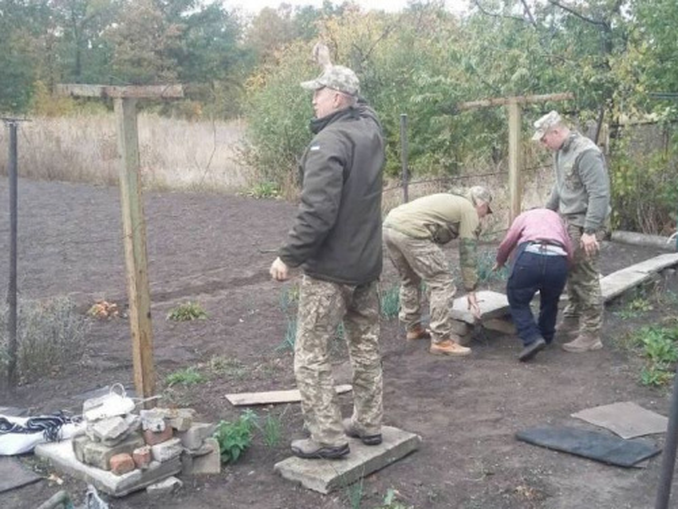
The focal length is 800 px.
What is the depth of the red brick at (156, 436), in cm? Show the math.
Opposite edges: (143, 438), (173, 432)
Physical span ≈ 15.1 cm
Apparent span = sqrt((173 - 143)^2 + (438 - 432)^2) = 31 px
Distance = focal length * physical span / apparent span = 800 * 15.1 / 31 = 389.7 cm
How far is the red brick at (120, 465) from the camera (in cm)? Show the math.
Opposite edges: (109, 464), (135, 464)
Physical span ≈ 12.4 cm
Apparent span = 135 - 109 = 26 px
Distance = focal length * physical span / apparent span = 800 * 12.4 / 26 = 381.5 cm
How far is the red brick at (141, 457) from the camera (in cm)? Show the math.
Opposite edges: (141, 446), (141, 469)
Physical span ≈ 11.2 cm
Apparent span = 469 - 446 = 23 px
Distance = focal length * physical span / apparent span = 800 * 11.2 / 23 = 389.6 cm
